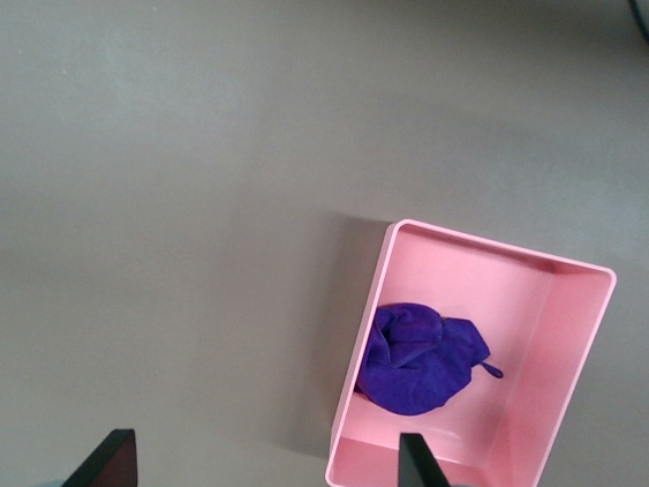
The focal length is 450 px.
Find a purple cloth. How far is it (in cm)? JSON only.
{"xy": [422, 354], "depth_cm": 54.5}
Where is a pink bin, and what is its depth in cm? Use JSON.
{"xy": [535, 305], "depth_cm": 57.3}
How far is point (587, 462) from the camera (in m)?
0.611
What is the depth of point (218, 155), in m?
0.550
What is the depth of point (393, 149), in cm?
54.3
